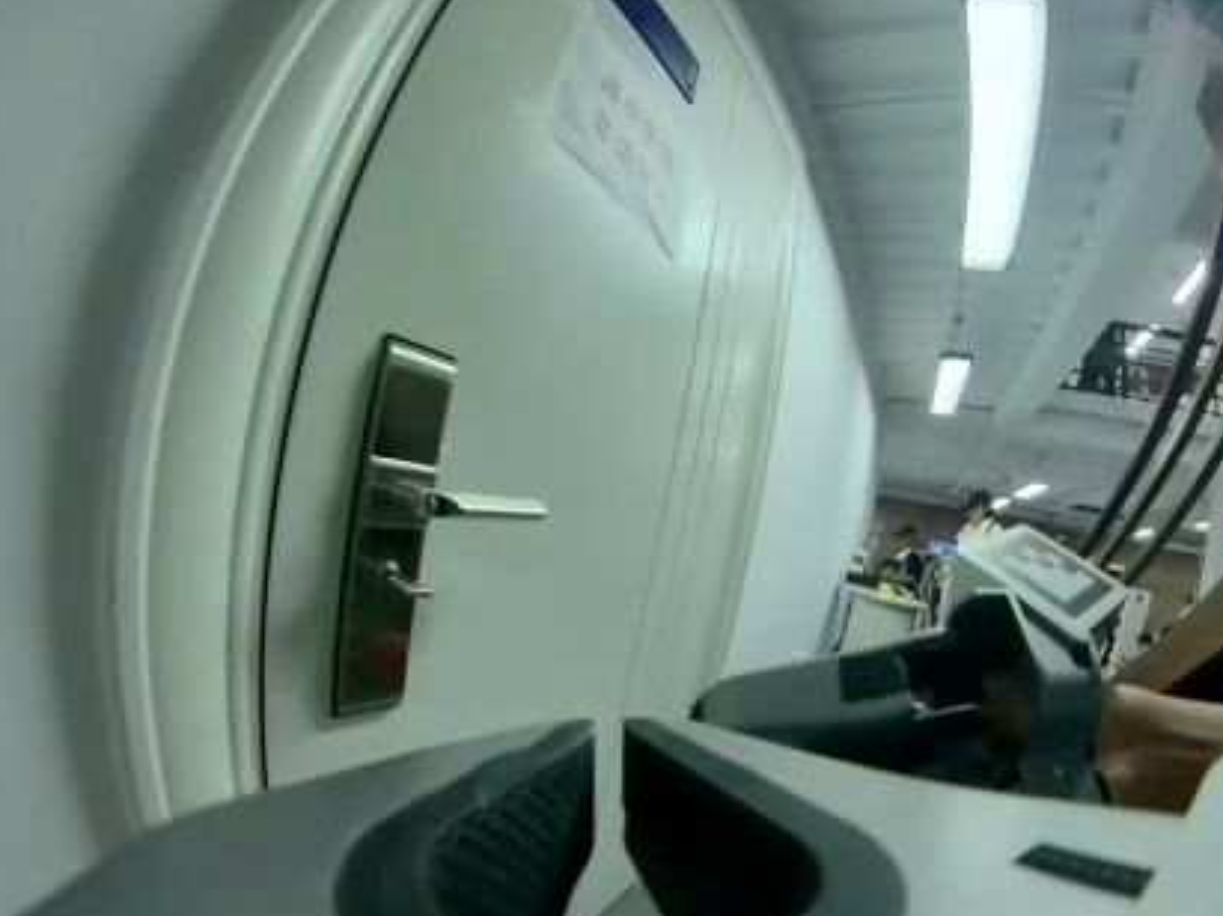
Measure the straight-line distance from the lock plate @ (x=388, y=530) to the paper notice @ (x=629, y=114).

59.1 cm

What's the lock plate's width?

6.1 cm

Please report the distance between the lens and the paper notice.

47.9 cm

